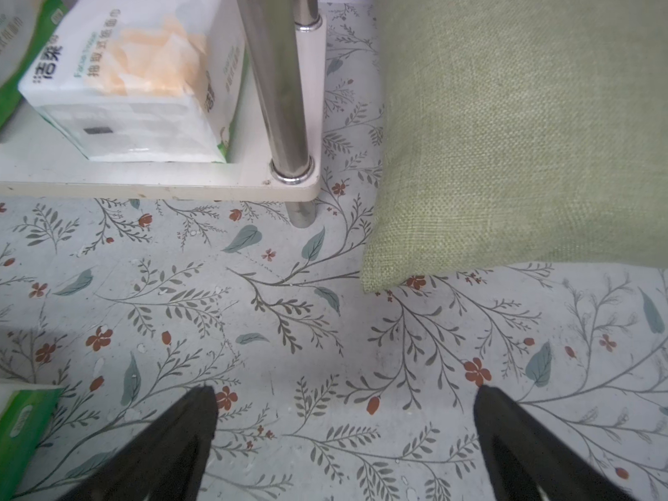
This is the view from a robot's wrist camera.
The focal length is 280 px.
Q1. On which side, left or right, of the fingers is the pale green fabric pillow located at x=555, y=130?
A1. Right, judging by the image.

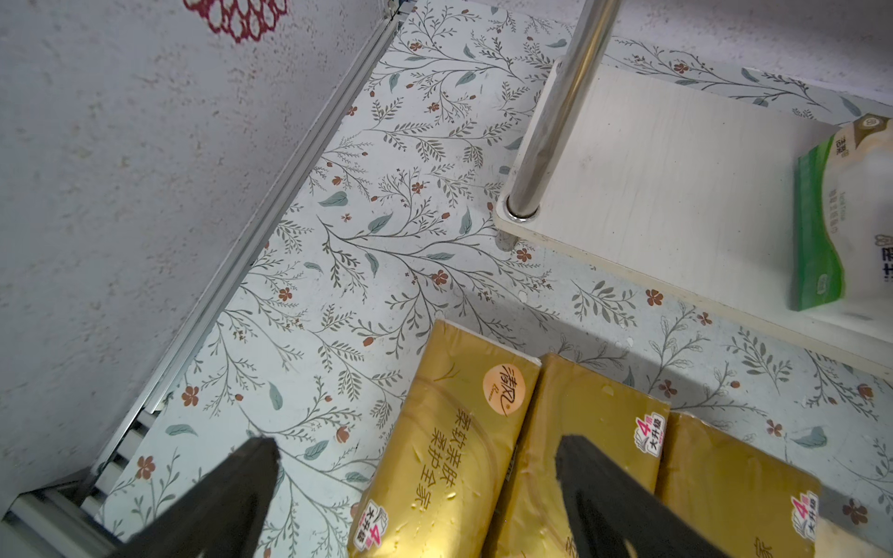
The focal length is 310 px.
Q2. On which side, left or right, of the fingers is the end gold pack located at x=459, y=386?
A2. Right, judging by the image.

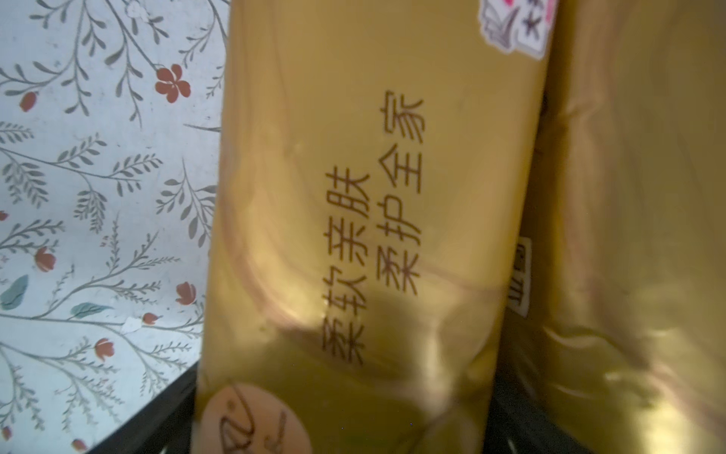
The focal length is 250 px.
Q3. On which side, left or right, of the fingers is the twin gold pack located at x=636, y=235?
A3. Right, judging by the image.

